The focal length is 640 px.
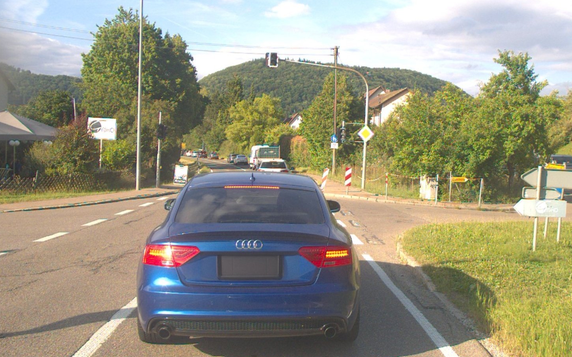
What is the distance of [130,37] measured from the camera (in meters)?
69.4

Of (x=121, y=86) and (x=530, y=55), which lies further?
(x=121, y=86)

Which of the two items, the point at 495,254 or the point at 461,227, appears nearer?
the point at 495,254

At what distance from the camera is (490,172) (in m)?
27.3

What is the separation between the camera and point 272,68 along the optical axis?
30.7 metres

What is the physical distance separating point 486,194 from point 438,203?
3.54 meters

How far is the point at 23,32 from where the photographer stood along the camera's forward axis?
142 feet

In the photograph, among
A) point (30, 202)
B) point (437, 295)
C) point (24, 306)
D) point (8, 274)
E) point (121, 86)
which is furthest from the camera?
point (121, 86)

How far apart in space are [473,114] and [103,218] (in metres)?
17.8

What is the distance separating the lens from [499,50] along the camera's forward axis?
92.9ft

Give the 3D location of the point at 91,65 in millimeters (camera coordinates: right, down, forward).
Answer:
(-21814, -12045, 71624)

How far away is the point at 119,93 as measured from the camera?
55607mm

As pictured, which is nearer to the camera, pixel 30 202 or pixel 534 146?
pixel 30 202

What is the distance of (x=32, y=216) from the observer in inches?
731

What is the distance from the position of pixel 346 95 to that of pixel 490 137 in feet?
91.4

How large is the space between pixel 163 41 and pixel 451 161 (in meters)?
51.4

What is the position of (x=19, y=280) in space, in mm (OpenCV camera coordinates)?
(-3406, 1247, 8310)

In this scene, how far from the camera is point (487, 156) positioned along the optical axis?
1043 inches

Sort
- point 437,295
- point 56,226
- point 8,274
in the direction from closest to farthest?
point 437,295 → point 8,274 → point 56,226

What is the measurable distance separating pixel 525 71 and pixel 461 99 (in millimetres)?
3127

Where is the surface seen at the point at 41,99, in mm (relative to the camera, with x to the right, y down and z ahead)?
(-18410, -5671, 48553)

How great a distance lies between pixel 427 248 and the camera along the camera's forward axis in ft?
33.7

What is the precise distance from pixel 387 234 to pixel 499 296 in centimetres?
631
